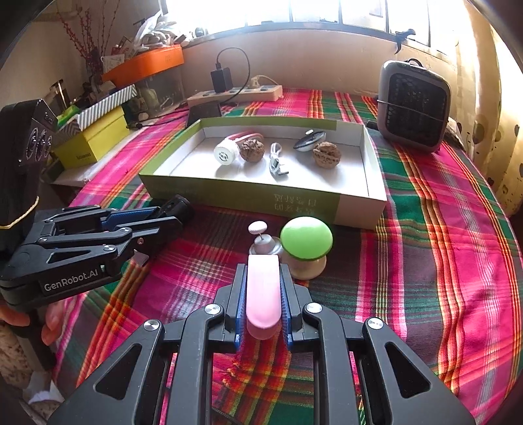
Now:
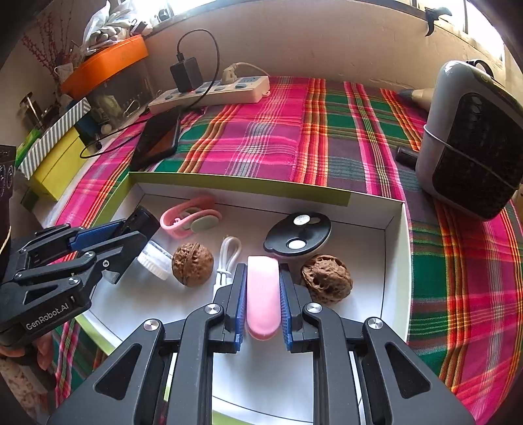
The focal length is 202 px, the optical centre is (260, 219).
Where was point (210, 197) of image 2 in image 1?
[261, 131]
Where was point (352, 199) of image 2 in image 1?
[338, 125]
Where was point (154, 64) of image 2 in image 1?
[186, 72]
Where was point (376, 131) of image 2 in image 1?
[355, 115]
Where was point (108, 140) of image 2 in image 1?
[148, 122]
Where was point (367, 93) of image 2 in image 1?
[350, 98]
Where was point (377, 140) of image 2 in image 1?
[355, 119]
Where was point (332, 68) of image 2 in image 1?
[326, 82]
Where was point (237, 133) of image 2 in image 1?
[266, 113]
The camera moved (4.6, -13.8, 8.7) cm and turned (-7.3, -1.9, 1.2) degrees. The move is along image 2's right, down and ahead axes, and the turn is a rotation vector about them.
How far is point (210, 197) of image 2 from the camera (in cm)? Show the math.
In image 1: (261, 131)
Lens distortion: too large to triangulate
Depth by eye ≈ 15.6 cm
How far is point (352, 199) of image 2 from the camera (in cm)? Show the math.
In image 1: (338, 125)
Lens distortion: too large to triangulate
Depth by eye ≈ 11.8 cm
